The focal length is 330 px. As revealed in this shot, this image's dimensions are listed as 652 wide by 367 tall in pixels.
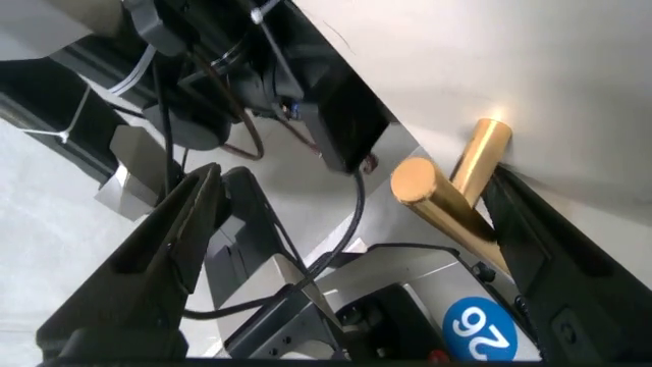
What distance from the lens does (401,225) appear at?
33.16 inches

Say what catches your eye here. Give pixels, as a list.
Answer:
- door handle (453, 194)

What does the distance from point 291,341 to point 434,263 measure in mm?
279

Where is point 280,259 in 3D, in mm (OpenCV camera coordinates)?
(-63, 106, 463)

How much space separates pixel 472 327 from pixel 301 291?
0.271 m

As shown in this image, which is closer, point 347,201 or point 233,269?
point 233,269

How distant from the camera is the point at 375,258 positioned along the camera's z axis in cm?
62.6

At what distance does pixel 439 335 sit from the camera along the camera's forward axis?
51.1 cm

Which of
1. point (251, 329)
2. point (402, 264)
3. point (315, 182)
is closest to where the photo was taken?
point (251, 329)

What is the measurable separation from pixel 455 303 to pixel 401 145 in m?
0.424

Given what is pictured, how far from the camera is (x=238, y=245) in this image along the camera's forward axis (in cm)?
50.5

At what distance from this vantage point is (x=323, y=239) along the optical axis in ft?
3.218

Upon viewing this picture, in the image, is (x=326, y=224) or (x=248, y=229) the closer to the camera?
(x=248, y=229)

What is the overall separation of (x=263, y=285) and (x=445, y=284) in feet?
0.972

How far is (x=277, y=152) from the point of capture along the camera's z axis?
71.8 cm

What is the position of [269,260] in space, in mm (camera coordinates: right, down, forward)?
(-78, 107, 462)

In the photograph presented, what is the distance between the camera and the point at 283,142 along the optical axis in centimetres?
71.3

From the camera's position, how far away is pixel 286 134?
70.8 centimetres
